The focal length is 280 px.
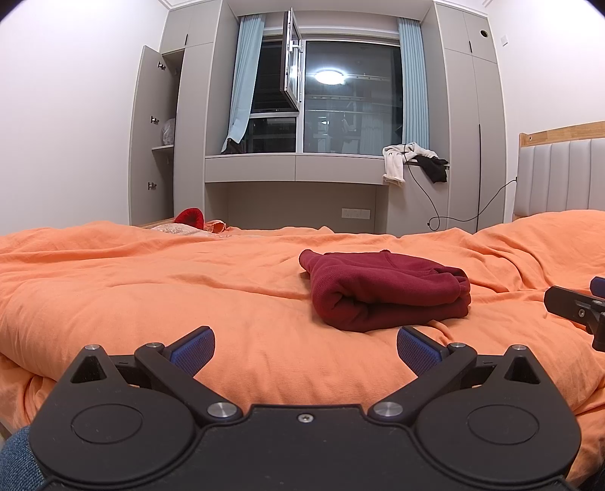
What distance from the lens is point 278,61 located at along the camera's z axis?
7.670ft

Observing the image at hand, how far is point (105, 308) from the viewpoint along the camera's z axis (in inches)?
9.94

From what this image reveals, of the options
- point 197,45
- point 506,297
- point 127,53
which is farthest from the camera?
point 197,45

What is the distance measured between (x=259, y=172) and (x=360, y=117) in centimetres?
135.4

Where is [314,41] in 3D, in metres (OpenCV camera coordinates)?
(0.059, -2.291, 2.269)

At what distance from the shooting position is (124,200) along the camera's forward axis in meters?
1.756

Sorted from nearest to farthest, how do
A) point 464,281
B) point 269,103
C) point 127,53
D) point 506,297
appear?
point 464,281 → point 506,297 → point 127,53 → point 269,103

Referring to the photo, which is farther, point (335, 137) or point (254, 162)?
point (335, 137)

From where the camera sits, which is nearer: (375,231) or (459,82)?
(459,82)

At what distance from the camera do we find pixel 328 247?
0.717 m

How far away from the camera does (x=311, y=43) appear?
232.1cm

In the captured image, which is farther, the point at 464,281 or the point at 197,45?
the point at 197,45

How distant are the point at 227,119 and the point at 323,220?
4.191 ft

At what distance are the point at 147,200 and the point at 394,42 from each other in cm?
285.2

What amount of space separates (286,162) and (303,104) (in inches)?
39.40

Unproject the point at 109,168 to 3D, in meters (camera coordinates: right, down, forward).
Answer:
(-1.405, -0.657, 1.543)

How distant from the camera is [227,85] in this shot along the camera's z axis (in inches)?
81.87

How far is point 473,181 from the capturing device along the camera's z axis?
1826mm

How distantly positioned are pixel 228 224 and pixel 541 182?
246.2cm

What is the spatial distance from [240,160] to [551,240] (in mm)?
1926

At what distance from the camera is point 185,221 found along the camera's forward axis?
136.4 cm

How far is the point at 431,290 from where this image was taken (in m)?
0.295

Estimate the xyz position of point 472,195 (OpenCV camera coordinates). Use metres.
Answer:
(1.253, -0.504, 1.851)
